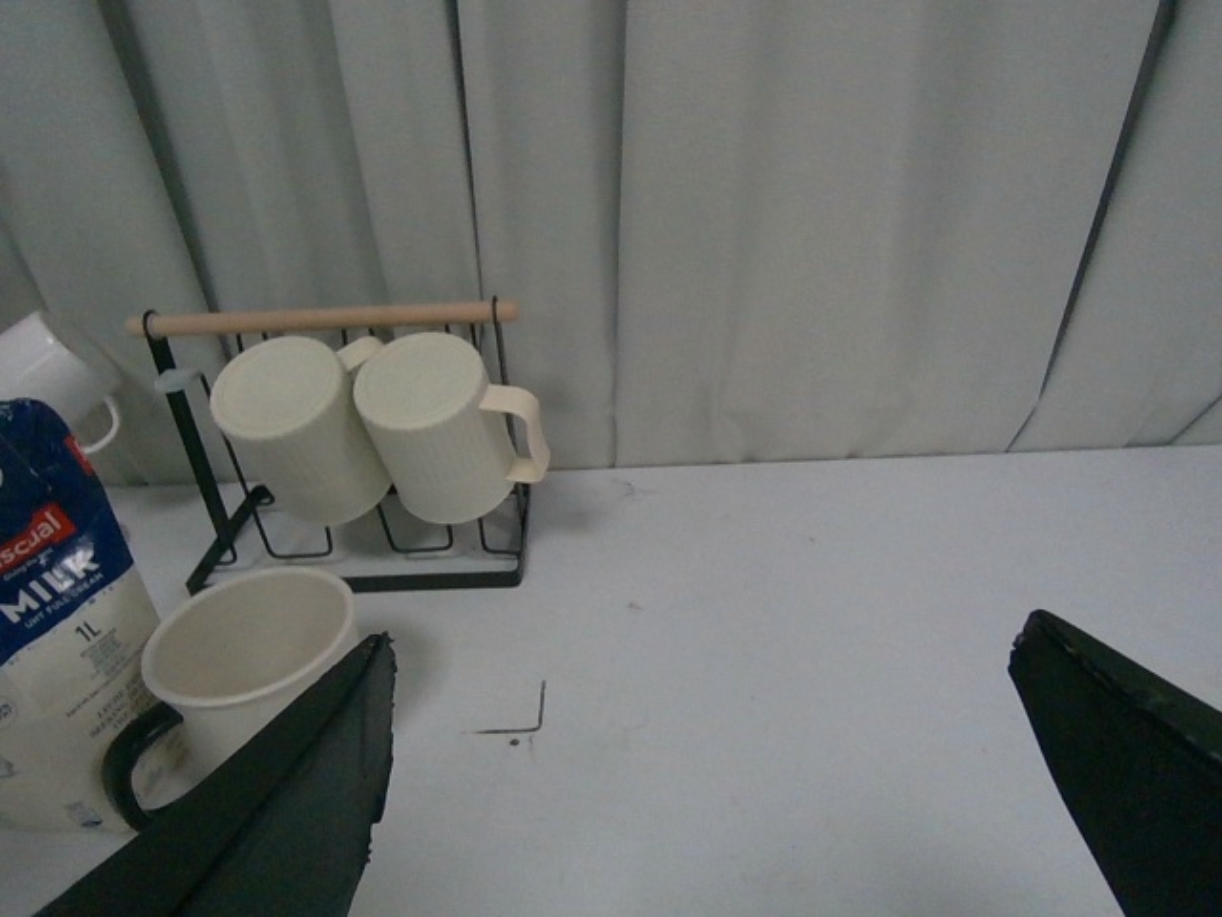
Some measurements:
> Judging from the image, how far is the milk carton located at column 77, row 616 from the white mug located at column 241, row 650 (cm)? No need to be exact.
9
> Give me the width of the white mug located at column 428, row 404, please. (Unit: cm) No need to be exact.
8
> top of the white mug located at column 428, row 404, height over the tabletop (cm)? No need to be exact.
17
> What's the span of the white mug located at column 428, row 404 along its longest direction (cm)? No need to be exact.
11
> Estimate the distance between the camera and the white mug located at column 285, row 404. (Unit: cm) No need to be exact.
41
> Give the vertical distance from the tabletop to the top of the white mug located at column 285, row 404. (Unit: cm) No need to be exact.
17
